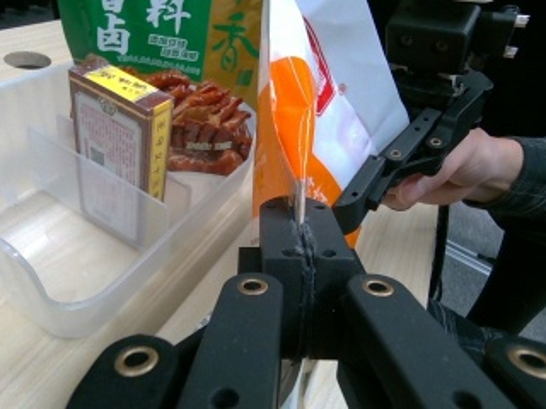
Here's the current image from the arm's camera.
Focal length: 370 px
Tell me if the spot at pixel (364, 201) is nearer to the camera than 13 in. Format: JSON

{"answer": true}

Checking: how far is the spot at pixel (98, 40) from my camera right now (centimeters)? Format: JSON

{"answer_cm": 26.3}

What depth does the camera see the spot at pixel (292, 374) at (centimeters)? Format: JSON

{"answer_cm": 8.7}

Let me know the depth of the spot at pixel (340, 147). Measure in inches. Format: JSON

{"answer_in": 7.0}

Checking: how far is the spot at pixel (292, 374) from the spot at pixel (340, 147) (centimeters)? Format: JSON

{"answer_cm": 11.6}

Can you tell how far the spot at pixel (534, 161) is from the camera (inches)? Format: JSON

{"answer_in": 12.1}

